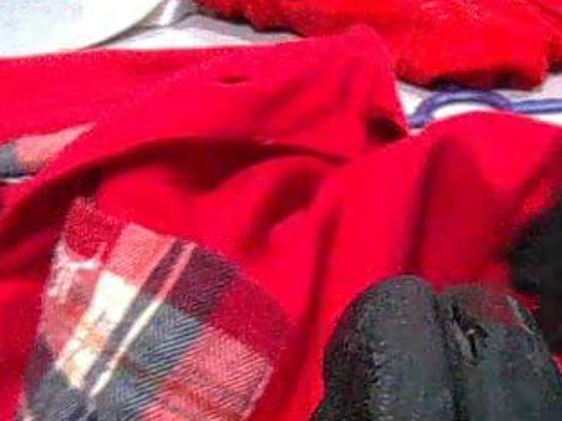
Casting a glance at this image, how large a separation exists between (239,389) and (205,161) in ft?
0.237

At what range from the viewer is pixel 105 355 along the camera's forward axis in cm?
14.9

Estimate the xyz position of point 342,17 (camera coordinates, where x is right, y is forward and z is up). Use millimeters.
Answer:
(35, 418, 108)

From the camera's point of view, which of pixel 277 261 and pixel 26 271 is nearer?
pixel 277 261

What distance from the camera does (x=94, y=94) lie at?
0.251 meters

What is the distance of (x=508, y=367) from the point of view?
0.069 m

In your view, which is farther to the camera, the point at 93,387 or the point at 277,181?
the point at 277,181

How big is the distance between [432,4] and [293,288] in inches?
10.48

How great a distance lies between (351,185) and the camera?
7.09 inches

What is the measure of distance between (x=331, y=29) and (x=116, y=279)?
0.975ft

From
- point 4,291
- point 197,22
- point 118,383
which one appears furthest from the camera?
point 197,22

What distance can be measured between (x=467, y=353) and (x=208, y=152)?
13.1cm

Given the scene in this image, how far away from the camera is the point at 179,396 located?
0.140 meters

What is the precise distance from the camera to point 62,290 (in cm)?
17.2

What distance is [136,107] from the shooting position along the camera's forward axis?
0.650 feet

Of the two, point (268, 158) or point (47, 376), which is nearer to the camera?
point (47, 376)

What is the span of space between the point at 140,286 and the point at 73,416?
0.095 ft

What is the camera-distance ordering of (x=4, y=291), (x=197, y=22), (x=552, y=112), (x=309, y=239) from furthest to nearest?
(x=197, y=22) → (x=552, y=112) → (x=4, y=291) → (x=309, y=239)

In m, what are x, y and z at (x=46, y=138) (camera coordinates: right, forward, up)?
(-0.070, 0.233, 0.021)

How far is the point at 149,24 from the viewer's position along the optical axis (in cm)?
53.6

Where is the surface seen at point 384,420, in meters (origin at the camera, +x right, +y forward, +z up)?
(0.009, 0.061, -0.018)

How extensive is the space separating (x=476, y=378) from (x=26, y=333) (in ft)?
0.492

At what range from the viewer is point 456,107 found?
35.1 centimetres
